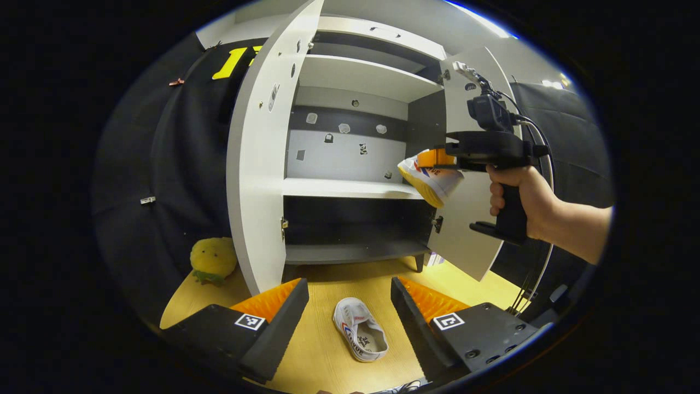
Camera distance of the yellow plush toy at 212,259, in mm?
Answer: roughly 368 millimetres
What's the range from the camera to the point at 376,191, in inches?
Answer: roughly 18 inches
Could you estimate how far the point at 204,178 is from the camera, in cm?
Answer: roughly 60 centimetres
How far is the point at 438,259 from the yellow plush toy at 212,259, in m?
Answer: roughly 0.79 metres
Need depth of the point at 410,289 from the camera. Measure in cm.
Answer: roughly 11 centimetres
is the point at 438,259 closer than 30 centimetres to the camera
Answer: nope
